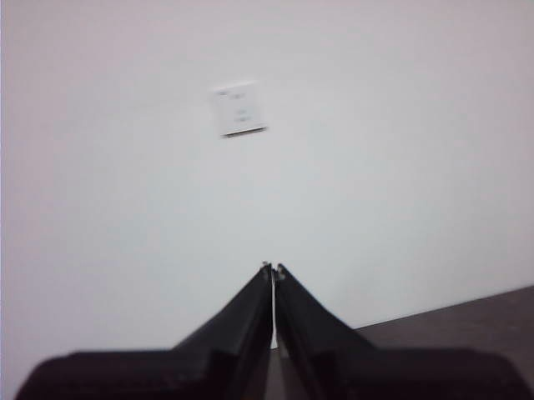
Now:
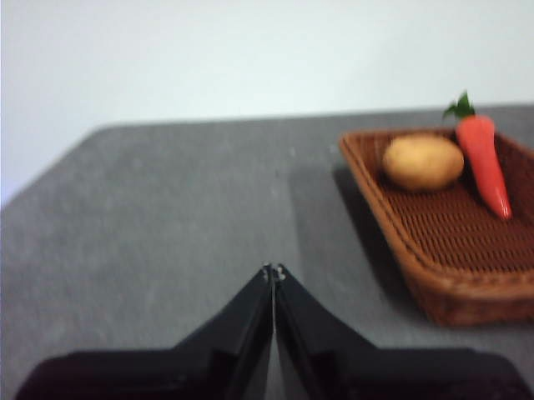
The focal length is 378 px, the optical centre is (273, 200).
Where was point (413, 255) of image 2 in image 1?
out of view
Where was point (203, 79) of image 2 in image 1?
hidden
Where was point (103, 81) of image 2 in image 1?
hidden
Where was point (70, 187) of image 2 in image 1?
out of view
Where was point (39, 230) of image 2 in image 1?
out of view
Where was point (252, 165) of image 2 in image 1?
out of view
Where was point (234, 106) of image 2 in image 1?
hidden
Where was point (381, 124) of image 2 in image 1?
hidden
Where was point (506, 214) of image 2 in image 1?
out of view
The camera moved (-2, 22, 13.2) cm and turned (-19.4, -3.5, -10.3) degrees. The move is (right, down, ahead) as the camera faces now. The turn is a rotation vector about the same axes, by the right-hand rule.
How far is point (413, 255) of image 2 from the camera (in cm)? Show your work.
In image 1: out of view, so can't triangulate
Estimated depth ≈ 24.3 cm
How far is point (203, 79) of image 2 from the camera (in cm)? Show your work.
In image 1: hidden, so can't triangulate
Estimated depth ≈ 70.2 cm
